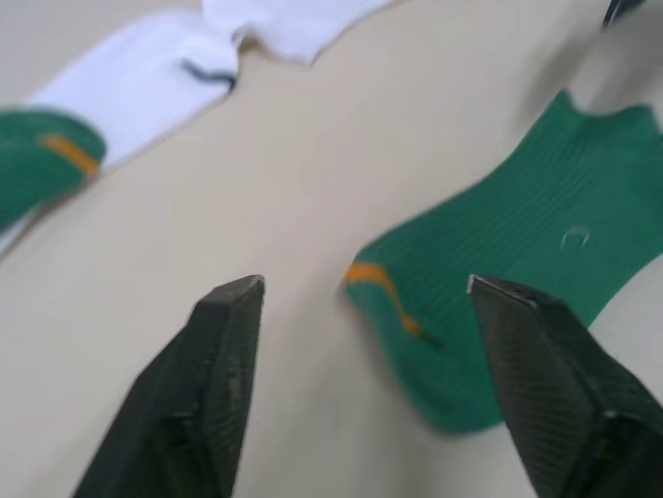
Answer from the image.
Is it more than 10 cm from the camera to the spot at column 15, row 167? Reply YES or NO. YES.
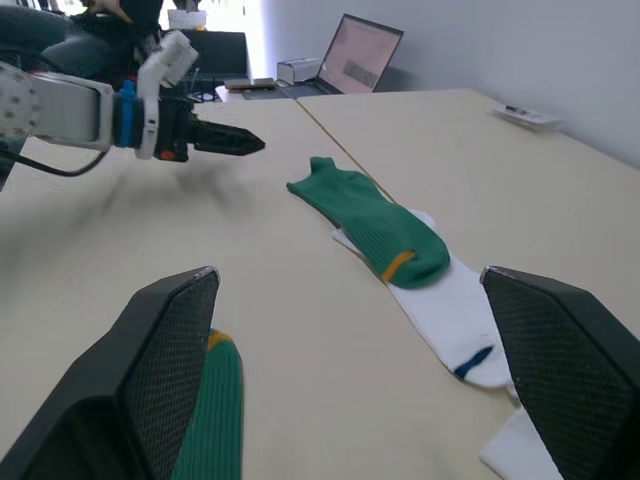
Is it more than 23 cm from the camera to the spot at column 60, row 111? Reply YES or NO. YES.
